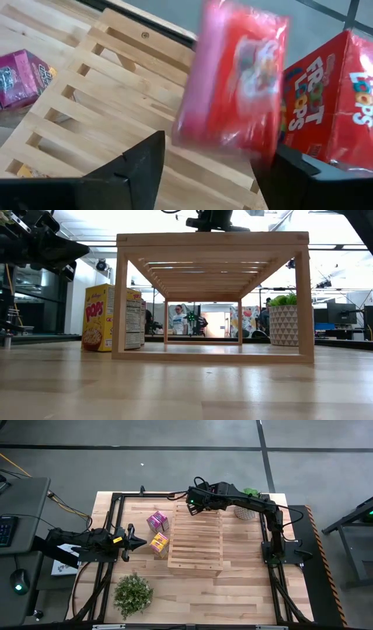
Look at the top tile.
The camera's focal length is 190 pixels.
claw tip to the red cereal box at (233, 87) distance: 4.0 cm
